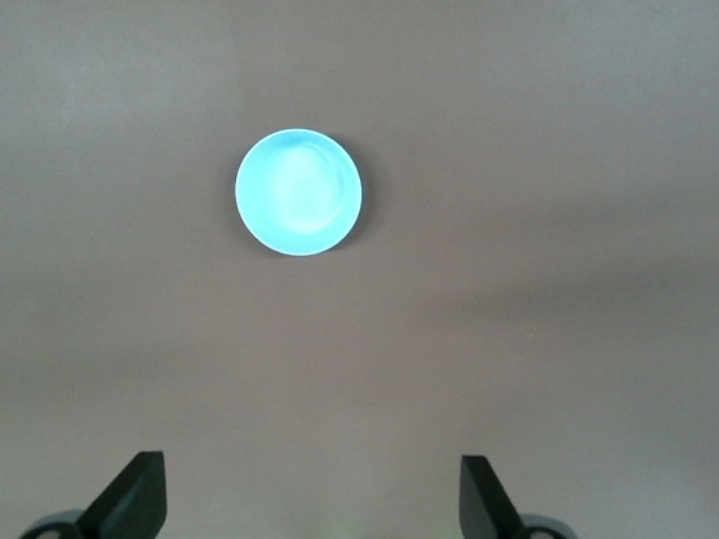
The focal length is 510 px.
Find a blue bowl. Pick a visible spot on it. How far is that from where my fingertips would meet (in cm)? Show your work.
Where the fingertips would meet: pixel (317, 466), depth ≈ 16.4 cm
Blue bowl: pixel (299, 185), depth ≈ 51.7 cm
Forward = object depth - fingertip depth = 51.7 - 16.4 = 35.3 cm
Right of the fingertips ≈ -4.1 cm
Down from the fingertips ≈ -15.9 cm
Distance = sqrt(forward^2 + right^2 + down^2) = sqrt(35.3^2 + (-4.1)^2 + (-15.9)^2) = 38.9 cm
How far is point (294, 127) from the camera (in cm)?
50.3
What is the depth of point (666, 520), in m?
0.648
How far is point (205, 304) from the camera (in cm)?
56.1
